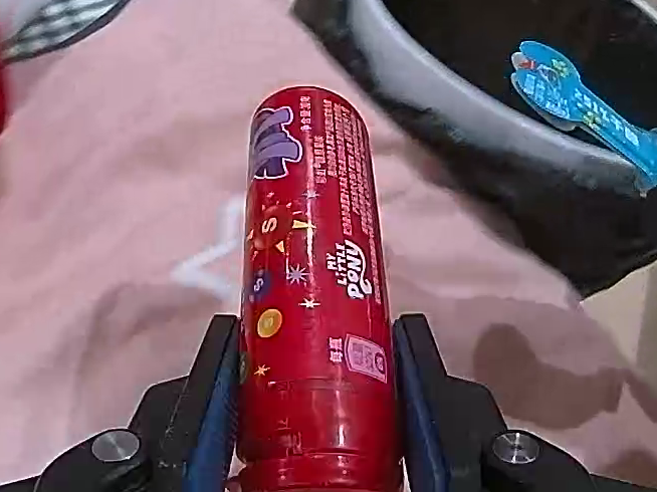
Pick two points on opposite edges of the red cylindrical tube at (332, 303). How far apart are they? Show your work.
Real size ≈ 2.6 cm
Endpoints: (242, 307), (385, 301)
Apparent size = √((385 - 242)² + (307 - 301)²) = 143 px
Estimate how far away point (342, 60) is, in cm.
26.0
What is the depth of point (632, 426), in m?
0.18
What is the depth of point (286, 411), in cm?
9.3
